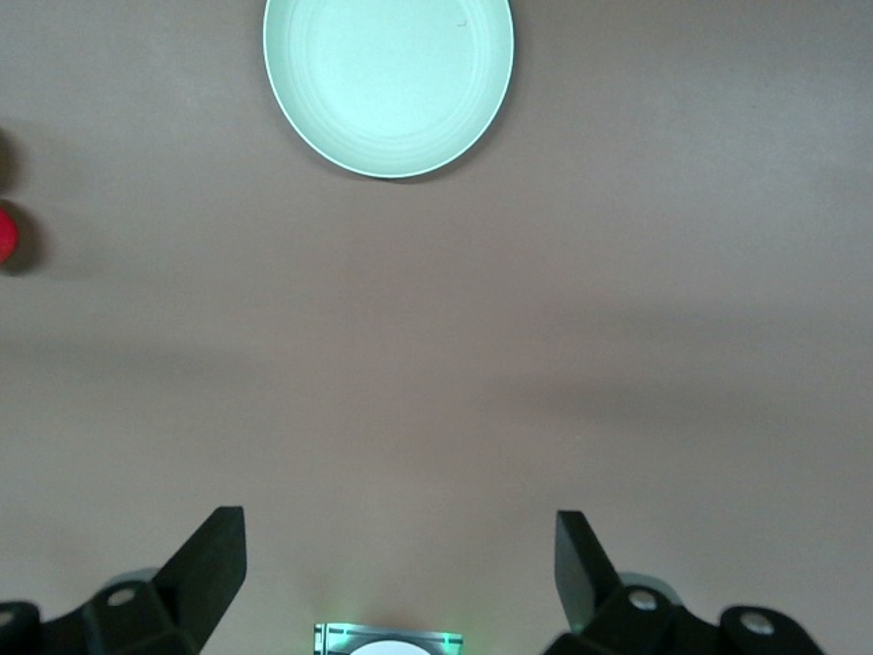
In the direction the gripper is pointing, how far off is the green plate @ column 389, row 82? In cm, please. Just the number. 36.7
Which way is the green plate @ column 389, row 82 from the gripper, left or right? left
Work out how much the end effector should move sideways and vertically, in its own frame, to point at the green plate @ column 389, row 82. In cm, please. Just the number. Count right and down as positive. [-3.4, -25.4]
